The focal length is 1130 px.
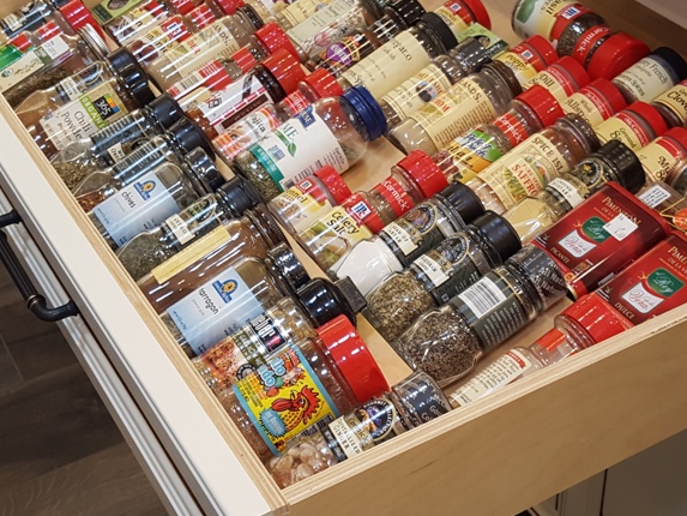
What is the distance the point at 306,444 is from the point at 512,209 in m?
0.29

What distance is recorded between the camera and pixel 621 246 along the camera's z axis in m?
0.87

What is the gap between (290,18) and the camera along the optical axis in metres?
1.18

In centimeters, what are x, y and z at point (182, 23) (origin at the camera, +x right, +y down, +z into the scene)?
(-16, -24, 117)

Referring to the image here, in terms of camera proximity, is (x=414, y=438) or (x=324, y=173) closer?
(x=414, y=438)

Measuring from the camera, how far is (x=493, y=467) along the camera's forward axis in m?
0.75

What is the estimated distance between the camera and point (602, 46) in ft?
3.47

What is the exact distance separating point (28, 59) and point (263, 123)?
0.27m

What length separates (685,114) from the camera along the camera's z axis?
0.99 m

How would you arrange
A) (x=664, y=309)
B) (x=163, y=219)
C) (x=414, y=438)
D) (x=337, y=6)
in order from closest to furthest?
(x=414, y=438)
(x=664, y=309)
(x=163, y=219)
(x=337, y=6)

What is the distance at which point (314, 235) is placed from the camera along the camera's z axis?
94 cm

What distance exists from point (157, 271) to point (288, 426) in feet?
0.63

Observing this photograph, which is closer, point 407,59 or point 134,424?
point 134,424

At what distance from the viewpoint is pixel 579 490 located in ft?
4.87

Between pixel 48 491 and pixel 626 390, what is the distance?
1.20m

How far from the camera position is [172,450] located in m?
0.73

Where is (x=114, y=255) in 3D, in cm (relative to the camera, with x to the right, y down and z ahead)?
(-18, 0, 88)

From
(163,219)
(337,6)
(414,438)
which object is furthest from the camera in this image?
(337,6)

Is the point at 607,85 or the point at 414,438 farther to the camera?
the point at 607,85

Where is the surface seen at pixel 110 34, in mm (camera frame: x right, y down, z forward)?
(-241, -233, 1192)

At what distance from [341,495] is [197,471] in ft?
0.29

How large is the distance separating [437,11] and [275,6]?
0.18 meters

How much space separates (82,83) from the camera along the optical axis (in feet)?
3.63
